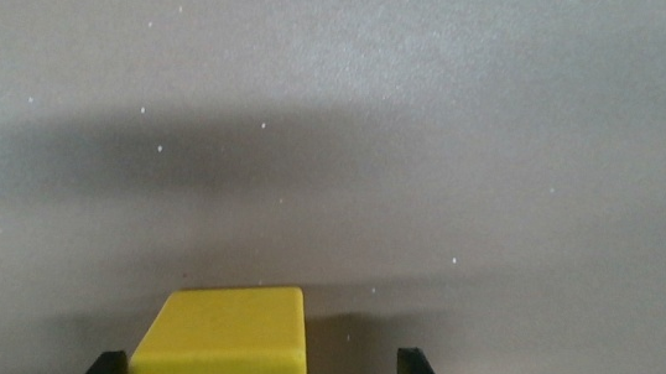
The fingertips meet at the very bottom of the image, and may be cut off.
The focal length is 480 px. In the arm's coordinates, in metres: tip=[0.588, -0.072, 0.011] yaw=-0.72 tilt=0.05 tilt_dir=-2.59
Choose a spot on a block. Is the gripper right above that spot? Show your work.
Block: at (219, 362)
Going straight down, the gripper lands at: (263, 364)
Error right in the image ≈ -0.010 m
Error up in the image ≈ 0.016 m
Image right, in the arm's axes = (cos(yaw), sin(yaw)) = (cos(-0.72), sin(-0.72)) = (0.752, -0.659)
Image up, in the arm's axes = (-sin(yaw), cos(yaw)) = (0.659, 0.752)
Move = error right × image right + error up × image up = -0.010 × (0.752, -0.659) + 0.016 × (0.659, 0.752) = (0.003, 0.019) m
New position = tip + move = (0.588, -0.072) + (0.003, 0.019) = (0.591, -0.053) m
Length of the move = √(0.003² + 0.019²) = 0.019 m
Lined up (within 0.02 m)? 0.019 < 0.02, so yes
